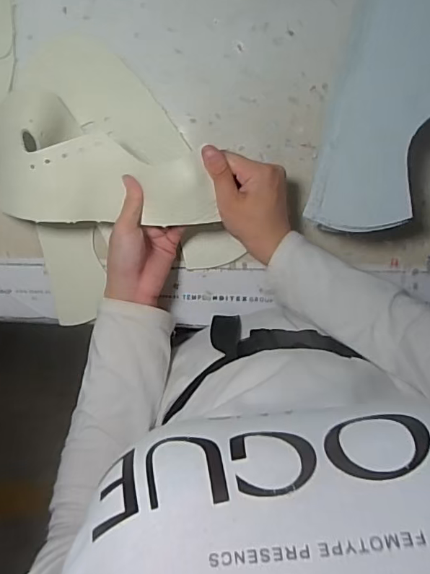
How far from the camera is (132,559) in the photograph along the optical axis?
0.709 feet

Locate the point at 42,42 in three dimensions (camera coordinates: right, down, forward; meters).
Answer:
(-0.185, -0.263, 0.467)

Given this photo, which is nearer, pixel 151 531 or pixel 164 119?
pixel 151 531

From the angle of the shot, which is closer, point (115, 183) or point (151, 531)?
point (151, 531)

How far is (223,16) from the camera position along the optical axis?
1.505ft

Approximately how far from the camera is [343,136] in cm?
41.4

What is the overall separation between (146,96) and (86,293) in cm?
21.7

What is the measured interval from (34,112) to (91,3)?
14.1cm

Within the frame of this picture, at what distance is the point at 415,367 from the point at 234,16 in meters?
0.366

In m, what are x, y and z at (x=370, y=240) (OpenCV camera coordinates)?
(0.152, -0.052, 0.487)

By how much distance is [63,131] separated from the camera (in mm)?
454

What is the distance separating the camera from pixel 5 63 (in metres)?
0.469

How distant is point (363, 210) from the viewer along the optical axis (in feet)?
1.360

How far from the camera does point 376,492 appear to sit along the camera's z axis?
0.701 ft

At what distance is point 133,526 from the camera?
0.225 m

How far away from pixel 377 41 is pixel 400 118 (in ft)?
0.224

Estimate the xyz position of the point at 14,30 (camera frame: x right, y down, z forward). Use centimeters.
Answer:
(-21.4, -27.5, 46.4)

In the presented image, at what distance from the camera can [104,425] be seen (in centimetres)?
42.2

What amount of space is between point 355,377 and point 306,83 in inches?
11.45

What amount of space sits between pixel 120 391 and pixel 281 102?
319 millimetres
